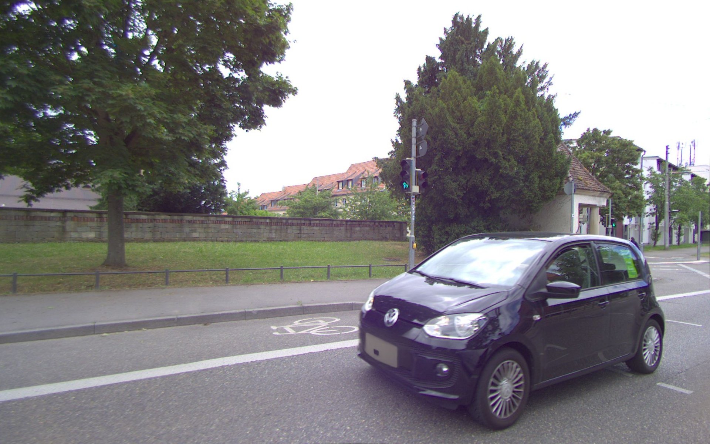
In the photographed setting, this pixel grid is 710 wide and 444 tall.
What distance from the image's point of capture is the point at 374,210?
27.5 metres

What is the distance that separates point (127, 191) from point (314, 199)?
2803cm

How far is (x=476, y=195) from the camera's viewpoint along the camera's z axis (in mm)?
14233

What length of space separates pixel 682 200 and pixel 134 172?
51.7 meters

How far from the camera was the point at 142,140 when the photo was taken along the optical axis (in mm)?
9562

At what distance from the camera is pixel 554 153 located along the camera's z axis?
12.8 metres

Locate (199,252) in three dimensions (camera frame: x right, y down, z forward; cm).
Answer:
(-530, 91, 1218)

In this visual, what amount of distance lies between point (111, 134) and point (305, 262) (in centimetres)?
592

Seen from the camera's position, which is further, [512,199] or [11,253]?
[512,199]

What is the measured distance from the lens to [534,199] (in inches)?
506

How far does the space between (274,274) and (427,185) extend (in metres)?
7.46

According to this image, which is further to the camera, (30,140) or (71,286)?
(30,140)

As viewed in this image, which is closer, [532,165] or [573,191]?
[532,165]

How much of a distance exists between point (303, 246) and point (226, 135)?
5.38 meters

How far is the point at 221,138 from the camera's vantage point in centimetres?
1219

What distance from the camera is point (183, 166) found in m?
8.30

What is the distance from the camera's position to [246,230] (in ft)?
60.0

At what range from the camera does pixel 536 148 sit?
12.7 meters

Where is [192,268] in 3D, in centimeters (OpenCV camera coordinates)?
(-424, 107, 936)

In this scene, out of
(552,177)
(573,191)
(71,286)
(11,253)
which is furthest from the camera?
(573,191)

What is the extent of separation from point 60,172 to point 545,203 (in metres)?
16.2

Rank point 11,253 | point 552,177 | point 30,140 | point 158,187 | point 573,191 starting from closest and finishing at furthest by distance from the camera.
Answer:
1. point 30,140
2. point 11,253
3. point 552,177
4. point 573,191
5. point 158,187

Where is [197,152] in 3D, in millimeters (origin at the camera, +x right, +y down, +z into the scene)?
(-4150, -1800, 9436)
